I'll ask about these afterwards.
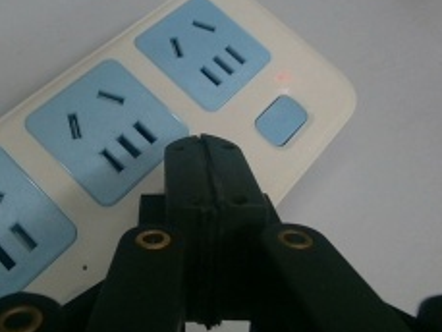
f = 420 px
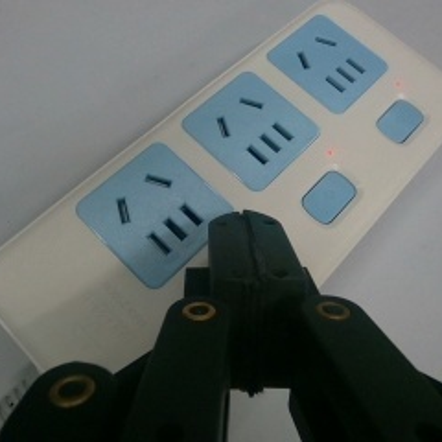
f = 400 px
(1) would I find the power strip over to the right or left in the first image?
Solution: left
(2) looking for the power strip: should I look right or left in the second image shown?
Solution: right
